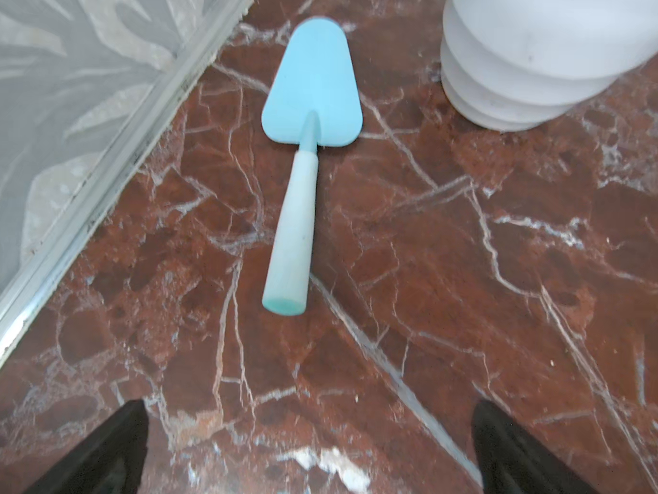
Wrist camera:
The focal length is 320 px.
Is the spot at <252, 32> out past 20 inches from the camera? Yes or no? No.
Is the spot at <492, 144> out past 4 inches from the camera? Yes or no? Yes.
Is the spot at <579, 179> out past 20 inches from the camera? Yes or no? No.
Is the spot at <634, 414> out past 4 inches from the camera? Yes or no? Yes.
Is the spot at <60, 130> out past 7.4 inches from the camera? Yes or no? Yes.
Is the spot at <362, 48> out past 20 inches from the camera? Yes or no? No.
